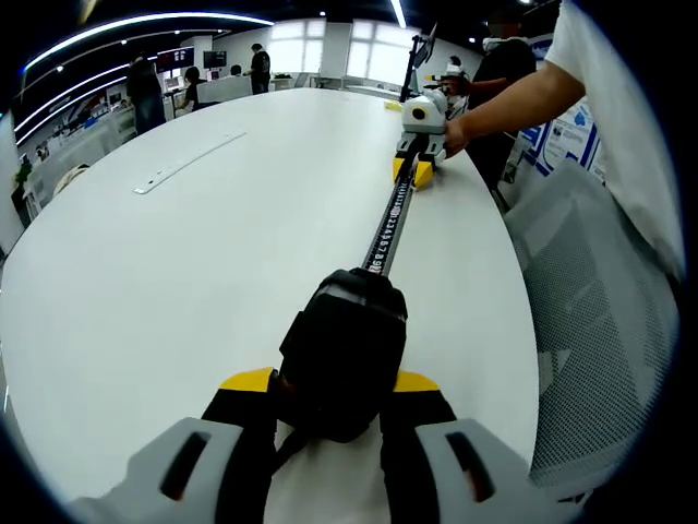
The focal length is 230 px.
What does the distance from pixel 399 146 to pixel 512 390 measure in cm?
38.2

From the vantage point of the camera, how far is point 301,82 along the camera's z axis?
399.6 cm

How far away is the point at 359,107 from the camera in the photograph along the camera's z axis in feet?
2.845

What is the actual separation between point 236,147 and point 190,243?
0.935 ft

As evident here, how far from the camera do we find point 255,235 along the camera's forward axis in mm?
221

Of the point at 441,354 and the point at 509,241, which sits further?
the point at 509,241

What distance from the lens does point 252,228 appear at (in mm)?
227

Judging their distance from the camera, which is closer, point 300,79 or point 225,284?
point 225,284

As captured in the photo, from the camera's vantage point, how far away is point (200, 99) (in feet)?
3.724

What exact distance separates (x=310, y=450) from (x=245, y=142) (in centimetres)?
51.3

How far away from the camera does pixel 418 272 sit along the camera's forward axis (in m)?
0.215

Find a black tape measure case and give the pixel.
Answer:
(344,355)

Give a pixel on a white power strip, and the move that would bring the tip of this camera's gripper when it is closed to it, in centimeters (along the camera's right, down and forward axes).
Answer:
(188, 164), offset (-28.6, -24.7, 21.5)

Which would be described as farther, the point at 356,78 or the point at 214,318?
the point at 356,78

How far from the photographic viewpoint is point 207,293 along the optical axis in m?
0.169

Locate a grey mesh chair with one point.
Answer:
(588, 295)

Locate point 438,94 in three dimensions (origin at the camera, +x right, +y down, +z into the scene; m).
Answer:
(0.169, -0.293, 0.286)

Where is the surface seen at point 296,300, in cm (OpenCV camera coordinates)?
(-3.4, 2.8, 17.8)

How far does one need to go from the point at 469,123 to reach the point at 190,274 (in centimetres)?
51.8

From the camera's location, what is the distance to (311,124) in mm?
539
